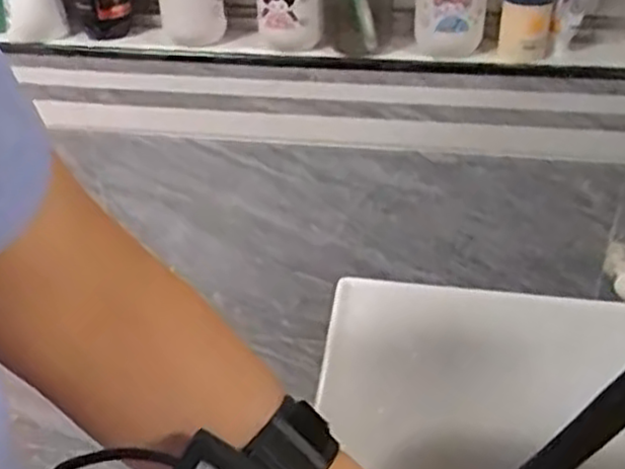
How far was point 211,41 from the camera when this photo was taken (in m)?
0.825

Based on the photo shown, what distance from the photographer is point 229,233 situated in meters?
0.955

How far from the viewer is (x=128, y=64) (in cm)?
86.2

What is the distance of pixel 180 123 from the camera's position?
0.884 meters

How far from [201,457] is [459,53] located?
61.2 cm

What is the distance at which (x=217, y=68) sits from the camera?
0.851 metres

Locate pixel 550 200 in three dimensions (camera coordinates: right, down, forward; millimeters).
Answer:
(280, -41, 881)

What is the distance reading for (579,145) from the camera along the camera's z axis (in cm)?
85.3

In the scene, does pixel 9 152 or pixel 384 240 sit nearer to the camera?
pixel 9 152

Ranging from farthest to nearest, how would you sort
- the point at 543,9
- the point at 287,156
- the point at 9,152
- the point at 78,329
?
the point at 287,156, the point at 543,9, the point at 78,329, the point at 9,152

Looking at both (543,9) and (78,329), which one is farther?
(543,9)

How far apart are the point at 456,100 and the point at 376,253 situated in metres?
0.230

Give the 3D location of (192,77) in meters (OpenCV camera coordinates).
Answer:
(-0.138, -0.182, 0.859)

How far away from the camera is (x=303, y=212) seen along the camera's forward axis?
3.081ft

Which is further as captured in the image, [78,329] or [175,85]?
[175,85]

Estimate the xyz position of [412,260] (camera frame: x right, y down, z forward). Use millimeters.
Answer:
(127, 33, 949)

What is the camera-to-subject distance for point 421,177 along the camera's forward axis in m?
0.892

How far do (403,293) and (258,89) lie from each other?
292mm

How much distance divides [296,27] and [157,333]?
514mm

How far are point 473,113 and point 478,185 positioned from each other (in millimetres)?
93

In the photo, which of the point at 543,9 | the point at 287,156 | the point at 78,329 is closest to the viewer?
the point at 78,329

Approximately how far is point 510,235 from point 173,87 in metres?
0.441

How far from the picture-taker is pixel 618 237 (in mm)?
898
